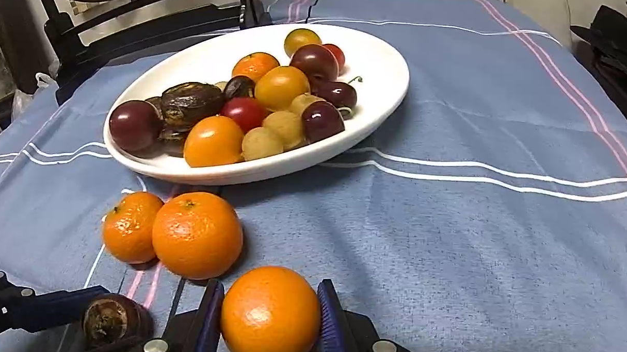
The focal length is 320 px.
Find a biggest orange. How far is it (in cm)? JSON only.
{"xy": [270, 312], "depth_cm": 9.8}
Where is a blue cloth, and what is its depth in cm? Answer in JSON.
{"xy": [491, 228], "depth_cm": 14.4}
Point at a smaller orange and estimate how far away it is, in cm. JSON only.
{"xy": [127, 225], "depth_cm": 15.9}
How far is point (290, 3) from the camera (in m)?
0.473
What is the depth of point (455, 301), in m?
0.124
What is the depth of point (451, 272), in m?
0.134
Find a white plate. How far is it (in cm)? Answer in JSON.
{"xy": [210, 60], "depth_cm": 32.4}
